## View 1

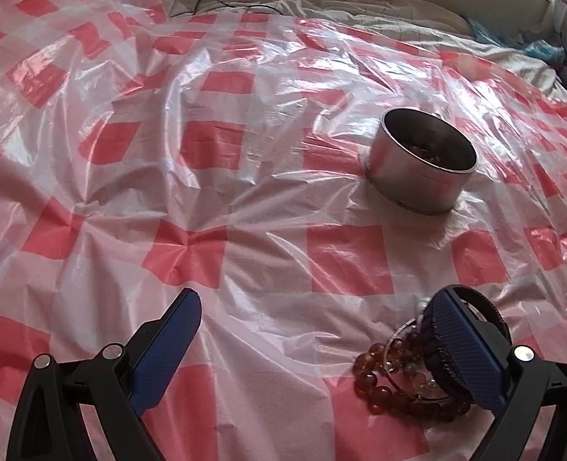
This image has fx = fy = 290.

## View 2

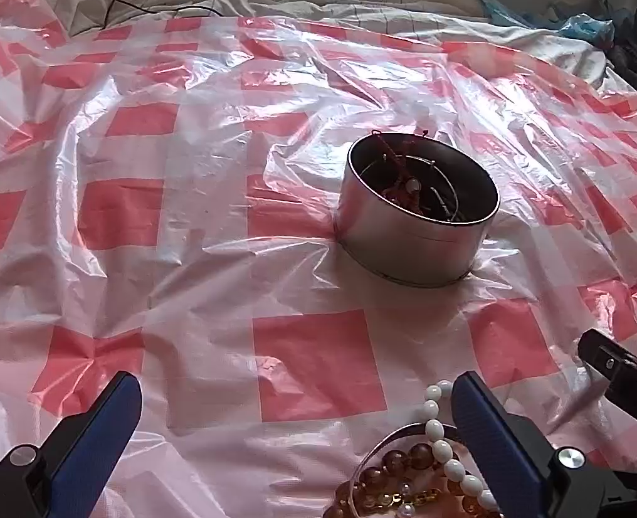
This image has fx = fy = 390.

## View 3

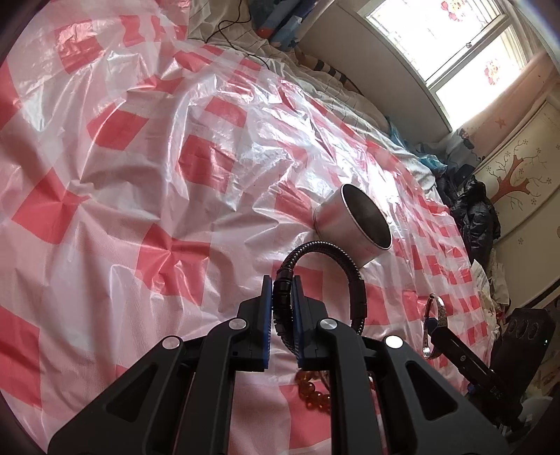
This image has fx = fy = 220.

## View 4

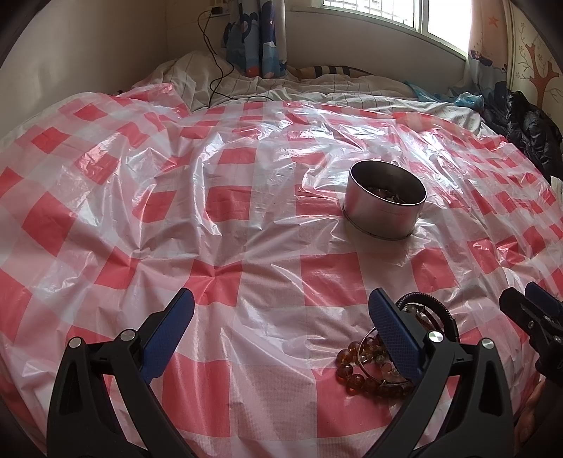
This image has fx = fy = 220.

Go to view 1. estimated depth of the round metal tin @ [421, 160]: 0.19 metres
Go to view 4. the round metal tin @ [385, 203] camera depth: 0.19 metres
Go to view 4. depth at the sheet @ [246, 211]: 0.25 metres
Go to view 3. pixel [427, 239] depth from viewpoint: 0.49 metres
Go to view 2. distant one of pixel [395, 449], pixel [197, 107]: pixel [197, 107]
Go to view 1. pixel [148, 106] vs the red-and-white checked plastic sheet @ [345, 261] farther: pixel [148, 106]
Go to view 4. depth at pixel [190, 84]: 0.55 metres
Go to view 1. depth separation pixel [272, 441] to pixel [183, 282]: 0.06 metres
